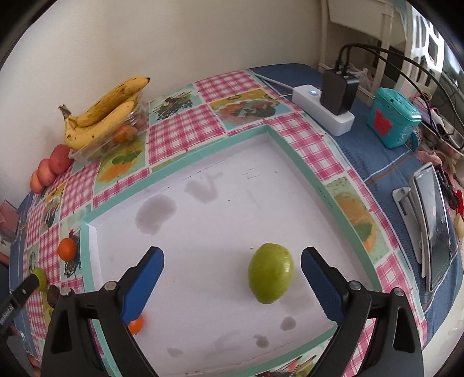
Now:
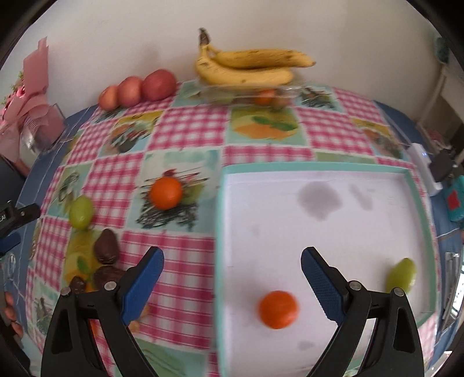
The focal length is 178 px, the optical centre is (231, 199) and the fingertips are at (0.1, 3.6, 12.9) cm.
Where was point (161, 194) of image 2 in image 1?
[63, 252]
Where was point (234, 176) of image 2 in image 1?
[92, 223]
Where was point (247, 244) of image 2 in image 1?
[109, 270]
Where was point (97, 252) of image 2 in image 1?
[49, 301]
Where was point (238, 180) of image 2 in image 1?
[98, 224]
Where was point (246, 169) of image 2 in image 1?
[94, 215]
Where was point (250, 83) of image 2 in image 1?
[98, 134]
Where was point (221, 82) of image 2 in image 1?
[81, 145]
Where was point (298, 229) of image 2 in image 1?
[137, 249]
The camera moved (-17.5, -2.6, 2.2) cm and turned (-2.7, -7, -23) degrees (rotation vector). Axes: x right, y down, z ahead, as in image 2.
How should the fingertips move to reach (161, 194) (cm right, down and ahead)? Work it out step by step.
Same point in image 1: (63, 252)
Lens distortion: too large to triangulate
Estimated depth ≈ 18.4 cm
Right of the camera ≈ -7.5 cm
Down from the camera ≈ -0.5 cm
Offset = (right, down, depth) - fingertips = (-7.5, -0.5, 18.4) - (0.1, 3.6, 12.9) = (-7.6, -4.1, 5.5) cm
Between the fingers? no
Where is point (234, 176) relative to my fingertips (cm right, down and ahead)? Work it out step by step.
Same point in image 1: (92, 223)
Lens distortion: too large to triangulate
Estimated depth ≈ 20.1 cm
Right of the camera = (x - centre x) × depth / focal length = (234 - 231) × 20.1 / 178 = 0.3 cm
Down from the camera = (y - centre y) × depth / focal length = (176 - 199) × 20.1 / 178 = -2.6 cm
Offset = (right, down, depth) - fingertips = (0.3, -2.6, 20.1) - (0.1, 3.6, 12.9) = (0.2, -6.2, 7.2) cm
Between the fingers? no
